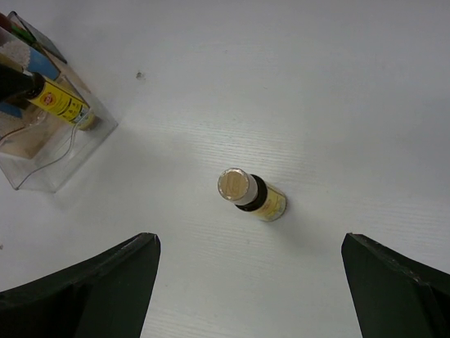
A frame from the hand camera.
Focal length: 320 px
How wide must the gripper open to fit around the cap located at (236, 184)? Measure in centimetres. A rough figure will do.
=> 4 centimetres
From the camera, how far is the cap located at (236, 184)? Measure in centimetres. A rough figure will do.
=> 26 centimetres
